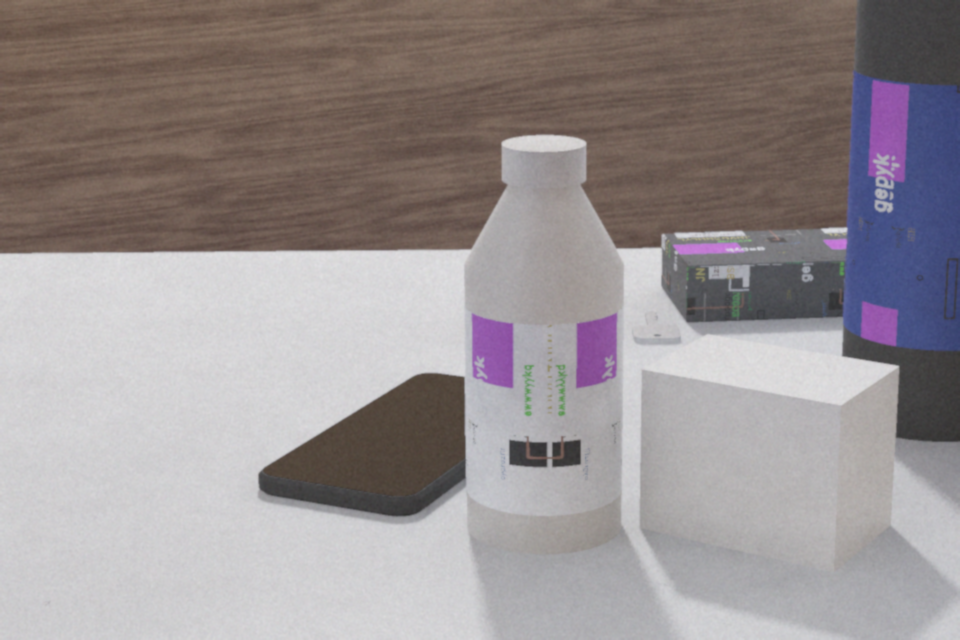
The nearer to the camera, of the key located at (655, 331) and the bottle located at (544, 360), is the bottle.
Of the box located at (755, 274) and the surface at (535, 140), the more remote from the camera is the box located at (755, 274).
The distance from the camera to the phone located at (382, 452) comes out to 80 cm.
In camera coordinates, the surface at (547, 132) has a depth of 344 cm.
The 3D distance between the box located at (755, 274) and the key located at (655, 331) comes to 6 cm.
